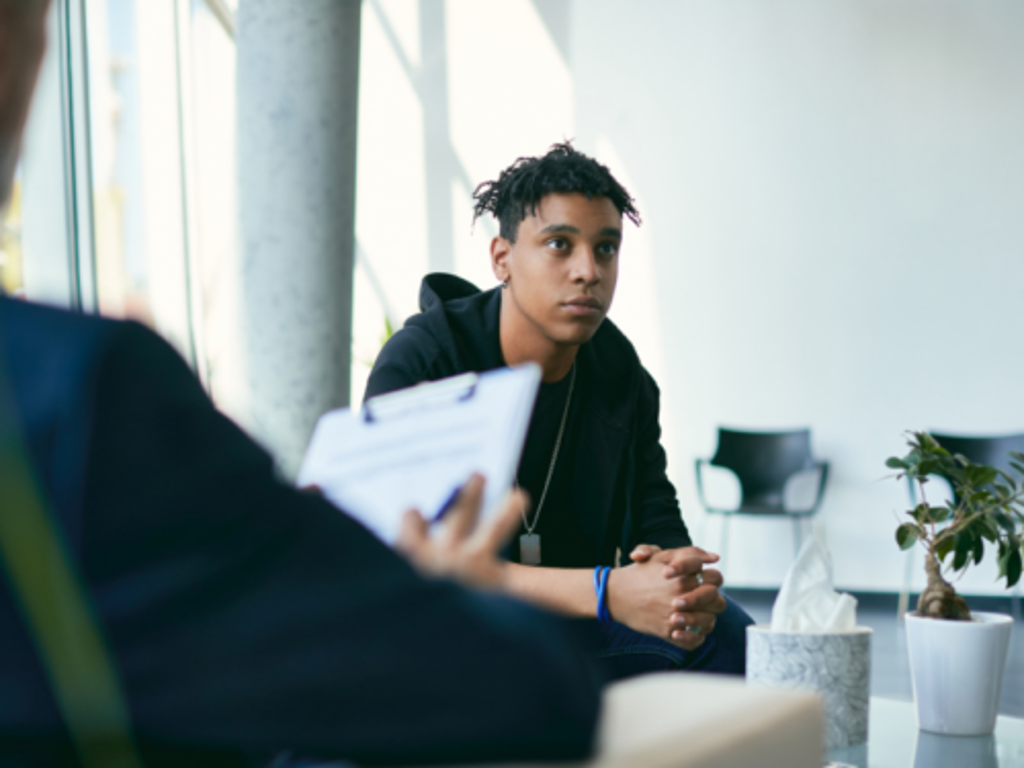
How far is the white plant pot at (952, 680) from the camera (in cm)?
195.0
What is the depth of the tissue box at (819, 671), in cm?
166.8
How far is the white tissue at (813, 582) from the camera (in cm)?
170.2
